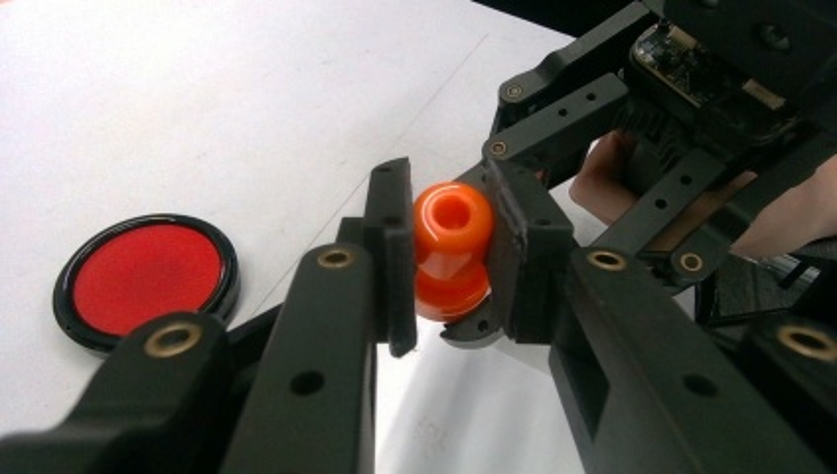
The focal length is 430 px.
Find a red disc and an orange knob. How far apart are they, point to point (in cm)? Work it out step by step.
Red disc: pixel (149, 275), depth ≈ 18.1 cm
Orange knob: pixel (451, 210), depth ≈ 10.0 cm
Gap in the image plane ≈ 12.4 cm
Depth gap = 18.1 - 10.0 = 8.1 cm
Total distance = √(gap in the image plane² + depth gap²) = √(12.4² + 8.1²) = 14.8 cm
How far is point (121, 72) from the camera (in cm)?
27.6
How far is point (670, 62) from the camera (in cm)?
12.4
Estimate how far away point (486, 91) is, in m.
0.34
